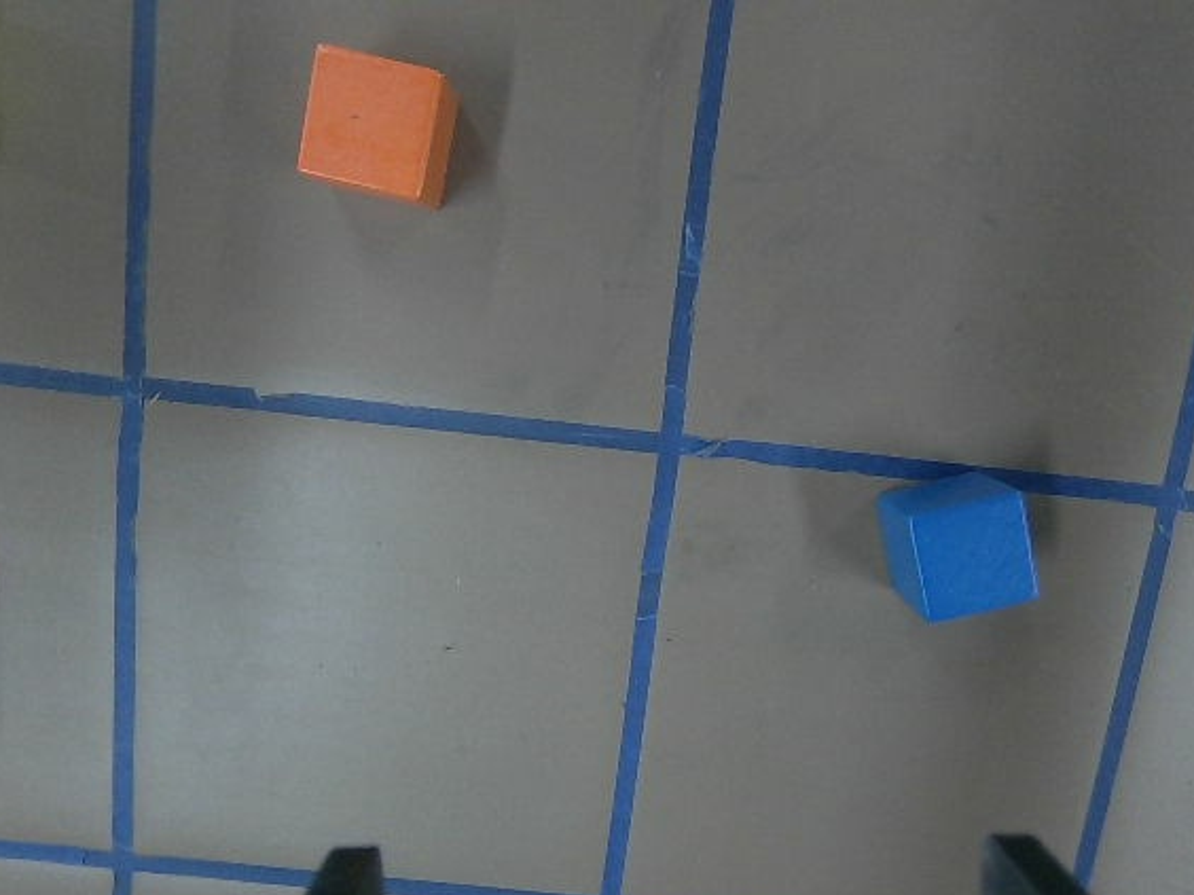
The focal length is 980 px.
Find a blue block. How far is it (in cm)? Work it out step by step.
Position in the image: (955, 549)
Endpoints: (885, 560), (1031, 535)
Size in pixels = √((1031 − 885)² + (560 − 535)²) = 148 px
Real size ≈ 6.6 cm
Depth = focal length × real size / size in pixels = 980 × 6.6 / 148 = 43.7 cm
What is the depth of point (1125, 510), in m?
0.463
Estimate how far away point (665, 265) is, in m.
0.439
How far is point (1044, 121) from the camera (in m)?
0.429
